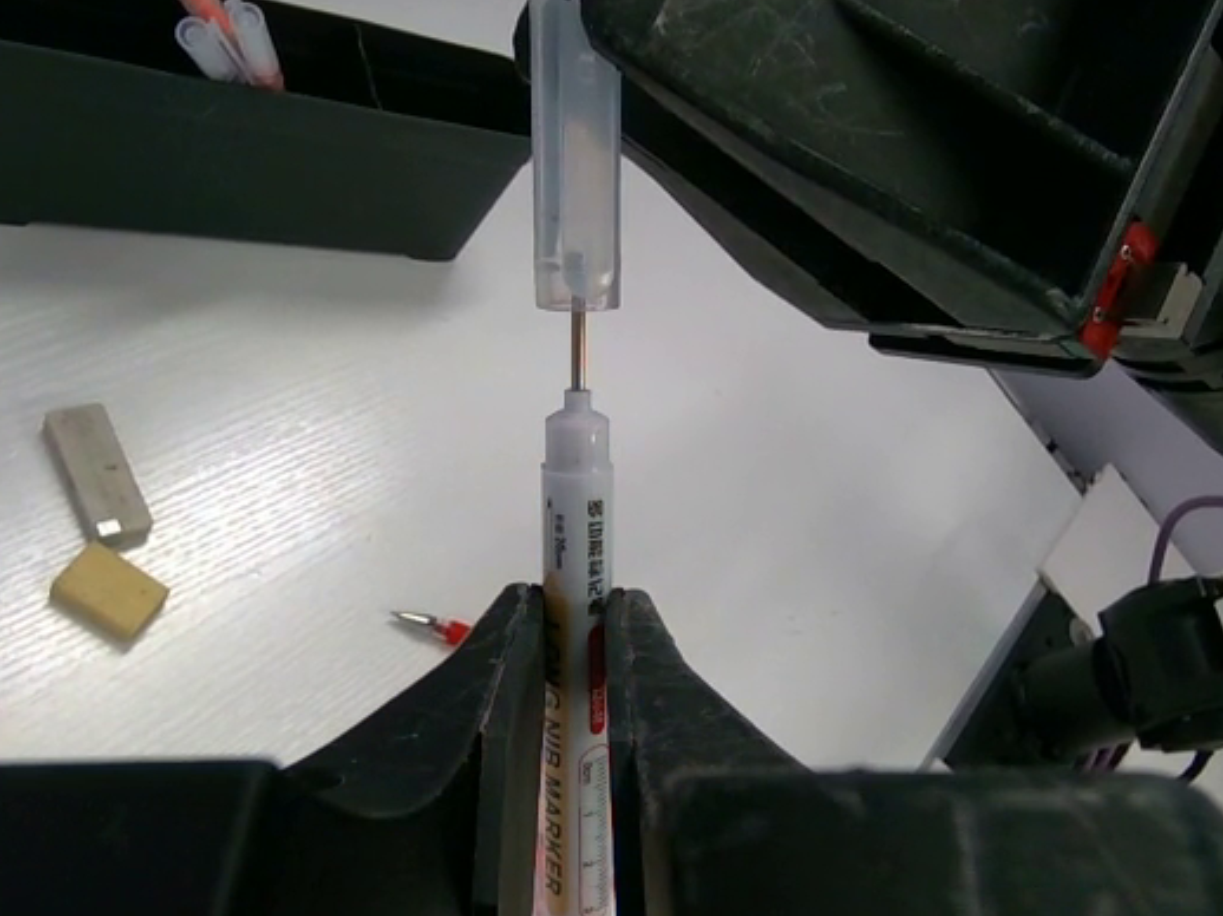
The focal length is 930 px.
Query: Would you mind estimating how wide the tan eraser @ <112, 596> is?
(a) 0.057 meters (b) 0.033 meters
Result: b
